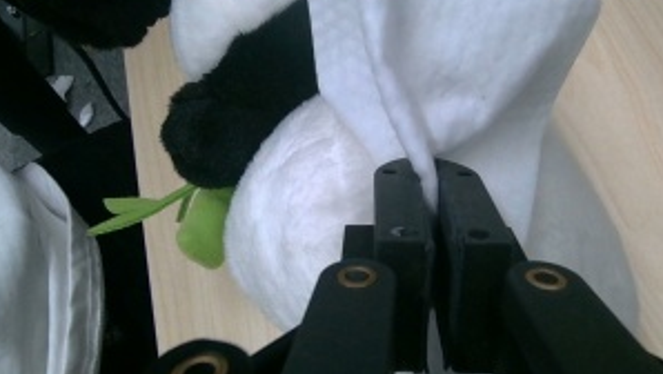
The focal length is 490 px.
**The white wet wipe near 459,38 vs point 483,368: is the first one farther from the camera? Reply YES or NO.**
YES

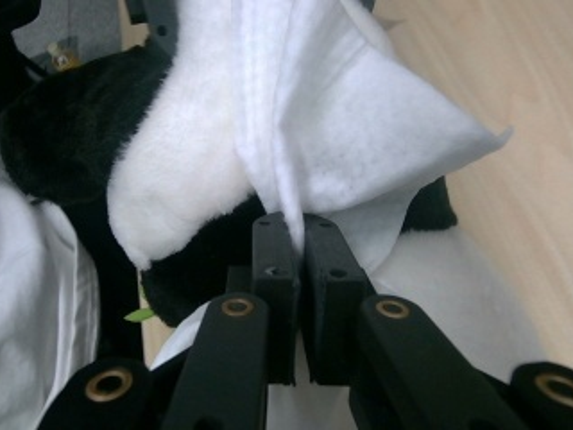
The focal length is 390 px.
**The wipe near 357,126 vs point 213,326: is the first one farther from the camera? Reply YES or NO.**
YES

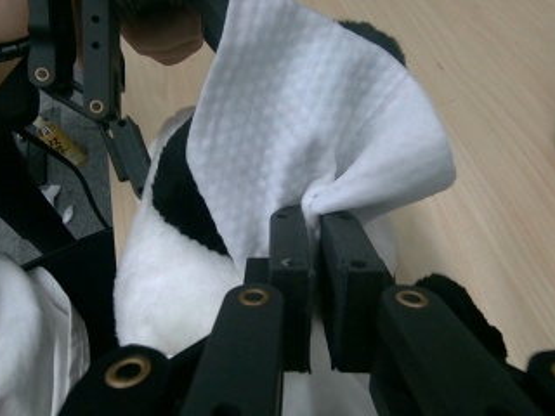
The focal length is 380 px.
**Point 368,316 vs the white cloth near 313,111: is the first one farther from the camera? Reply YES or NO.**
NO

